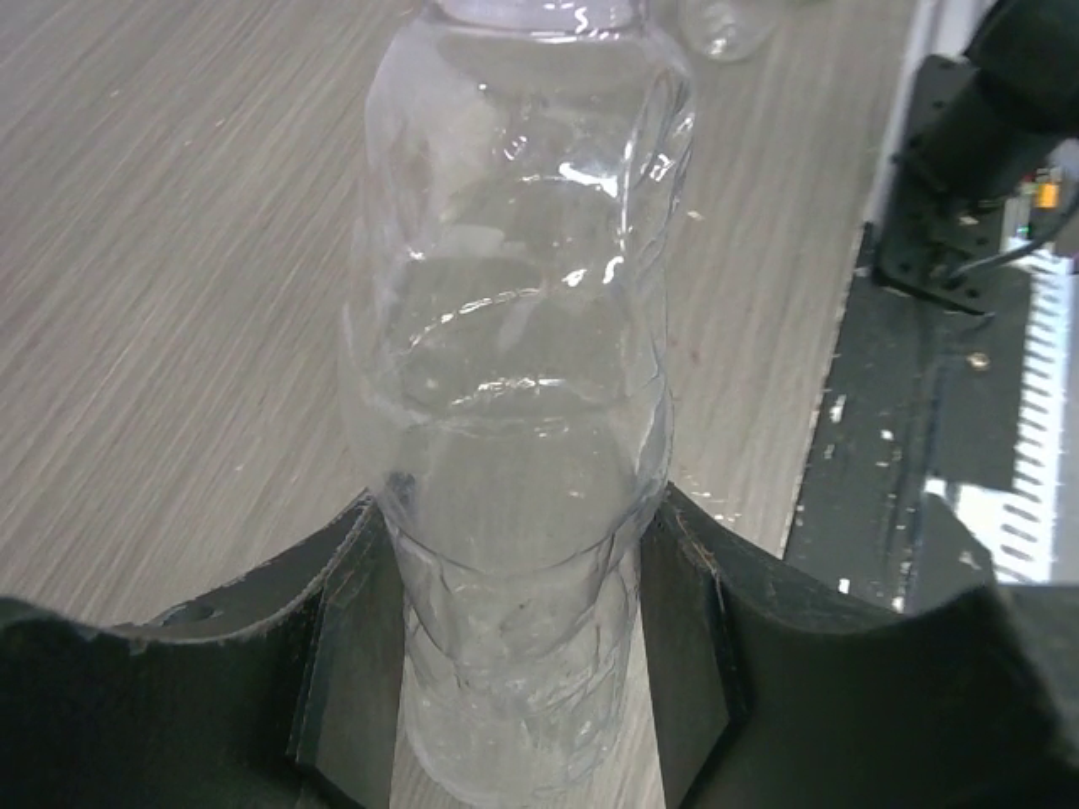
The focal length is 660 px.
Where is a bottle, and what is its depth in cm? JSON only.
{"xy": [720, 29], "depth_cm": 43.6}
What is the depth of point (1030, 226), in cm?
41.1
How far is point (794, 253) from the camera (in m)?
0.383
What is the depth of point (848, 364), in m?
0.357
